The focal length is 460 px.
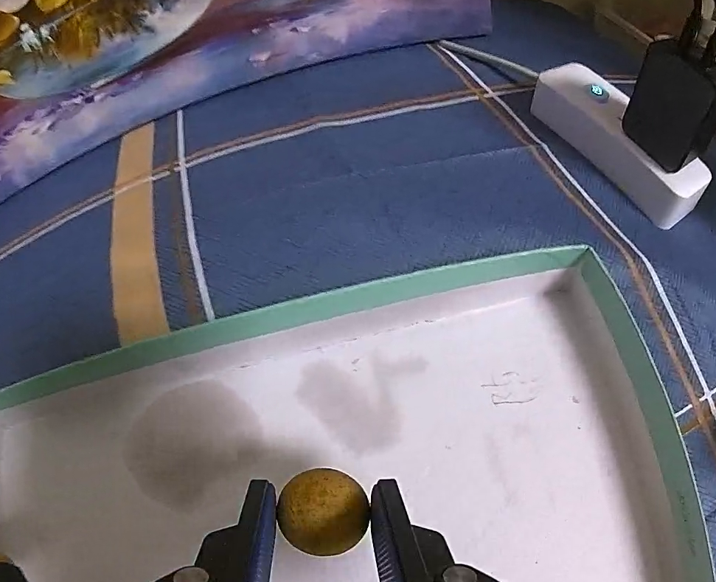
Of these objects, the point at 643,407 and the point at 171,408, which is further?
the point at 171,408

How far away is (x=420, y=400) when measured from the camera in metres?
0.166

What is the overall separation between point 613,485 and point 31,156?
400 millimetres

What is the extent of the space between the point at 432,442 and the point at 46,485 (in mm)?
170

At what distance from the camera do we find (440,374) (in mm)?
171

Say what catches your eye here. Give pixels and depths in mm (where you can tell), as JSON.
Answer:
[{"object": "round yellow-brown fruit", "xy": [323, 512], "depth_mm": 104}, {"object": "flower painting", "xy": [84, 17]}, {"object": "white power strip", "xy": [618, 143], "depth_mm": 211}]

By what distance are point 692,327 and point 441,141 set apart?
16.2 cm

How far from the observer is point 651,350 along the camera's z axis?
16.9 cm

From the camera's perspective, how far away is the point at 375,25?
0.292 m

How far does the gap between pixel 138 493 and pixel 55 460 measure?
5.0cm

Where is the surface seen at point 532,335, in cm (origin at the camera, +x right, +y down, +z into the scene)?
(7.2, 1.6, 17.7)

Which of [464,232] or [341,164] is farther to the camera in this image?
[341,164]

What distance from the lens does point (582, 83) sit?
0.233m

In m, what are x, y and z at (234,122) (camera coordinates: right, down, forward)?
(-0.076, -0.111, 0.270)

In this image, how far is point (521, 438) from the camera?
155 mm

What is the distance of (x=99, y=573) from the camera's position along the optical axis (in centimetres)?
13.3

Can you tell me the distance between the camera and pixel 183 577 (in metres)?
0.064

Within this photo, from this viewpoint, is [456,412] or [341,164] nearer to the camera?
[456,412]
